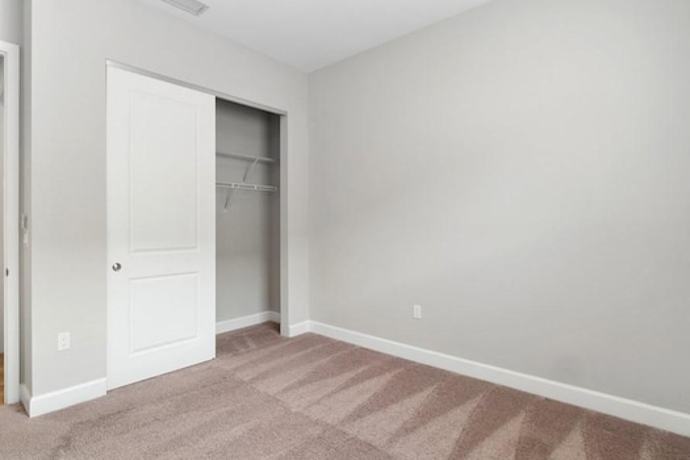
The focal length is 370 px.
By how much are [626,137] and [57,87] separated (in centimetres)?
362

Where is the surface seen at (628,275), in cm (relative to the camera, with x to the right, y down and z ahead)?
(171, 27, 233)

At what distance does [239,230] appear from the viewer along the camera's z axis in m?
4.22

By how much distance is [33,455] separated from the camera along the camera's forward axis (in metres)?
1.82

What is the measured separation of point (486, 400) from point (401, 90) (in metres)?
2.58

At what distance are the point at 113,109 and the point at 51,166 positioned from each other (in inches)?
23.7

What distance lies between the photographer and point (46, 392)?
2.25 meters

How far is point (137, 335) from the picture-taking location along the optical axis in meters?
2.76

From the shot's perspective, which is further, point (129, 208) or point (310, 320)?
point (310, 320)

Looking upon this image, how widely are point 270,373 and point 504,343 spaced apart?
181 cm

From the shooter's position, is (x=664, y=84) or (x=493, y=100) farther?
(x=493, y=100)

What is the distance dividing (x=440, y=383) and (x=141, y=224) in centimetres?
259

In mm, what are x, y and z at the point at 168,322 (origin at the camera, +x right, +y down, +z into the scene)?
(-1447, 758, 2951)

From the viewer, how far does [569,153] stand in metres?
2.52

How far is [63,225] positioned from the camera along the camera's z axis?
235 centimetres

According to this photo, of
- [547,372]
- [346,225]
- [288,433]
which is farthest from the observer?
[346,225]

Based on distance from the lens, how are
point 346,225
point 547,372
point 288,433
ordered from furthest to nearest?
1. point 346,225
2. point 547,372
3. point 288,433

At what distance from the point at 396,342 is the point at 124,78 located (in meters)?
3.11

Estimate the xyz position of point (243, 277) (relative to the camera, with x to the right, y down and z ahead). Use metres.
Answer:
(-1.19, 0.56, 4.24)

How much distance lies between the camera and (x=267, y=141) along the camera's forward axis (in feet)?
14.8

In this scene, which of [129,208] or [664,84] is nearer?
[664,84]

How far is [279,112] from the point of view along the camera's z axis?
12.7ft

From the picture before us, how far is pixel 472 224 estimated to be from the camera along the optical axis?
2925 mm
